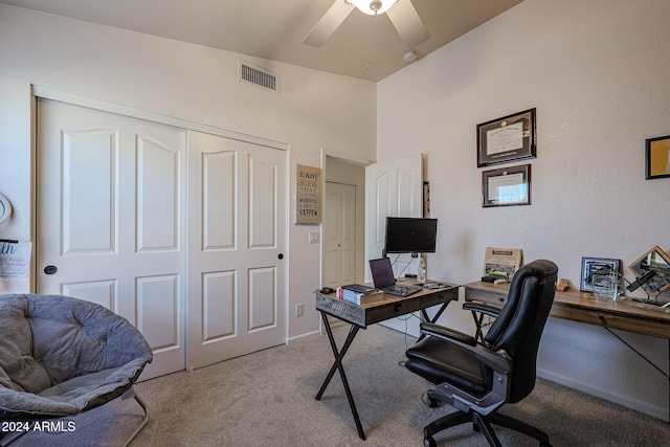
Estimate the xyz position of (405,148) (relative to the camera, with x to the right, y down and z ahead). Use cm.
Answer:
(83, -88, 326)

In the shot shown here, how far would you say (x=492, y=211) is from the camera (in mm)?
2535

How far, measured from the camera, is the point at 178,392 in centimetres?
204

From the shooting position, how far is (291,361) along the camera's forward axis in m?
2.52

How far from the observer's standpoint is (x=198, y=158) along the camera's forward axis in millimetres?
2383

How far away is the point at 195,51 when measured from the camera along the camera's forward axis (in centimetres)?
236

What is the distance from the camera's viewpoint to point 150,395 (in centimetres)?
199

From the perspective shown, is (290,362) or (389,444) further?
(290,362)

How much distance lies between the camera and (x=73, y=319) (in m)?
1.66

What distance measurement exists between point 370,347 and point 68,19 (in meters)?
3.53

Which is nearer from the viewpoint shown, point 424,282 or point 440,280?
point 424,282

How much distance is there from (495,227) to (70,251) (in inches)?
131

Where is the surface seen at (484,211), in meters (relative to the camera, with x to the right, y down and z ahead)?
(1.39, -0.11, 2.59)

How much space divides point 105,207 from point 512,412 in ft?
10.4

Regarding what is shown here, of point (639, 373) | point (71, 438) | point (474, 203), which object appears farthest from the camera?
point (474, 203)

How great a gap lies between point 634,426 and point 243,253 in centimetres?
302

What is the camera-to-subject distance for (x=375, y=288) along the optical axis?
1955 millimetres

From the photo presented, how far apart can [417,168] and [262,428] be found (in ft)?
8.65

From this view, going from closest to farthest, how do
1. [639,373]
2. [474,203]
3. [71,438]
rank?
[71,438] < [639,373] < [474,203]

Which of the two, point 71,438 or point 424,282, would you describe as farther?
point 424,282

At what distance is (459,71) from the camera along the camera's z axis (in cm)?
277

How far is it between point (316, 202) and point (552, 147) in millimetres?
2139

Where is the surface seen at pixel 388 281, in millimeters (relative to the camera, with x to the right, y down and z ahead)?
(421, 450, 2174)
